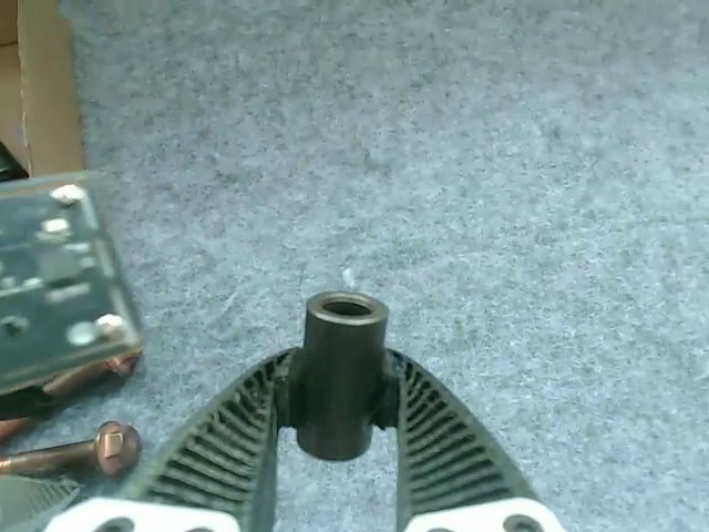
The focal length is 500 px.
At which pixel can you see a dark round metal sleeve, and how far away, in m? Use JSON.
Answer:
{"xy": [342, 370], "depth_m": 0.104}

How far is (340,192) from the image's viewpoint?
243mm

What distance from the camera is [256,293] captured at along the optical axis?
0.224 meters

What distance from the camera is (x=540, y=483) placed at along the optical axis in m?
0.193

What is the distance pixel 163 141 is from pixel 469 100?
0.524ft

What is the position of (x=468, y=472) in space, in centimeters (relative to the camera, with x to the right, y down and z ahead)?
(1.7, 3.5, 8.4)

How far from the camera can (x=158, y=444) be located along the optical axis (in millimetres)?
200

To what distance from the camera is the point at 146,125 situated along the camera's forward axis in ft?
0.853

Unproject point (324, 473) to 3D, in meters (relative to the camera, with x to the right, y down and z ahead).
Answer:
(-0.017, 0.081, 0.195)

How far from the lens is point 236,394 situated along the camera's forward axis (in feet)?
0.334

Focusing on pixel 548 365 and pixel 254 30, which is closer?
pixel 548 365

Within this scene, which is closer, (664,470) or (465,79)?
(664,470)

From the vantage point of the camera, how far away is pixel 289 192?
243 millimetres

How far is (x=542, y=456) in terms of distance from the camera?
0.646 ft

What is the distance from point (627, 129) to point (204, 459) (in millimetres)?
256

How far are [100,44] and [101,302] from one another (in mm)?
249

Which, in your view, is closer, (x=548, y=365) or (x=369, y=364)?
(x=369, y=364)

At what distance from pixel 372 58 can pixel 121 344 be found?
0.226m
